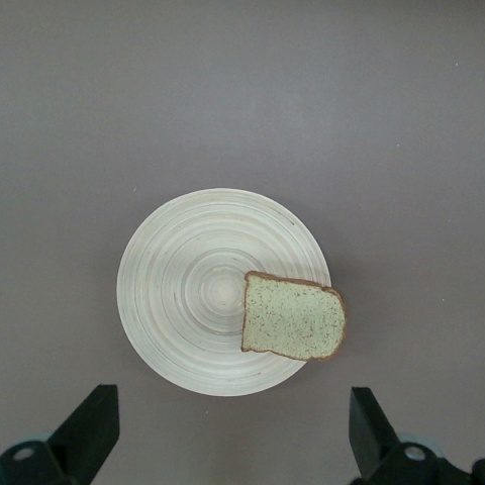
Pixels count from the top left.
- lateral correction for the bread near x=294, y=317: right
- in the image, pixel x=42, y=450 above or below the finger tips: below
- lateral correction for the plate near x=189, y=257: left
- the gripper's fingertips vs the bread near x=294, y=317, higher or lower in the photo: lower
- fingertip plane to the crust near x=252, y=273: 15 inches
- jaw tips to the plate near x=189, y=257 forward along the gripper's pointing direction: 16 inches
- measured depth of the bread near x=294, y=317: 21 inches
